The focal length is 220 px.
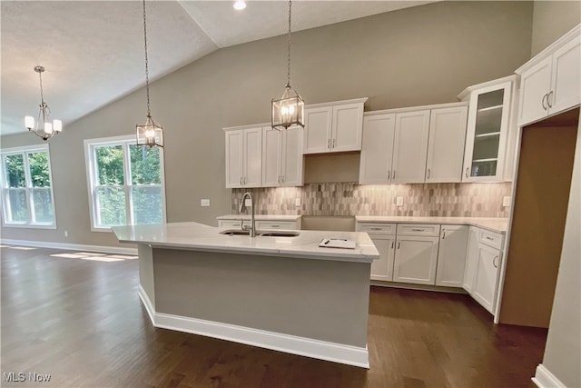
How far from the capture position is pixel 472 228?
2.58m

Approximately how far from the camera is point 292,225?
3.20 m

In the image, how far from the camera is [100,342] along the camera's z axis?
1896 millimetres

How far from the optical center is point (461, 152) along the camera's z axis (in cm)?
274

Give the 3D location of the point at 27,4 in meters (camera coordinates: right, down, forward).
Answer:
(-2.95, -2.13, 2.49)

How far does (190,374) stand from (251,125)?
3.05 metres

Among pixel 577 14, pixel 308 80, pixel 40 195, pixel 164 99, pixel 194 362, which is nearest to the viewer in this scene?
pixel 194 362

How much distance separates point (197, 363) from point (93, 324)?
1.31 metres

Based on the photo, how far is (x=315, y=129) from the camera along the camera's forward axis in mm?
3201

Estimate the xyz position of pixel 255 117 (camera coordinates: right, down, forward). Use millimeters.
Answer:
(-596, -1301, 3793)

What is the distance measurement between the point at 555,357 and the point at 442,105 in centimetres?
254

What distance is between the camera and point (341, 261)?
5.19ft

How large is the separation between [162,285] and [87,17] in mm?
3394

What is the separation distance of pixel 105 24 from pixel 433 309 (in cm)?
530

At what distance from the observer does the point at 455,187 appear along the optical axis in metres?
3.02

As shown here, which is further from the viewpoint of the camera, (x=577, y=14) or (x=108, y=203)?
(x=108, y=203)

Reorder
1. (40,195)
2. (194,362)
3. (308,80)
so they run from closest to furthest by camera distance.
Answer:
1. (194,362)
2. (308,80)
3. (40,195)

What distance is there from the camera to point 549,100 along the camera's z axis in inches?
66.6

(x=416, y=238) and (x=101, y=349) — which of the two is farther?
(x=416, y=238)

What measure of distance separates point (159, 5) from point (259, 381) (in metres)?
4.17

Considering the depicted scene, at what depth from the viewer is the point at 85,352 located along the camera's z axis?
70.0 inches

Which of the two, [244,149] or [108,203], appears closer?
[244,149]

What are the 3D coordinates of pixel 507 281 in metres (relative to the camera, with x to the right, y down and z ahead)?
(2.05, 0.82, 2.10)
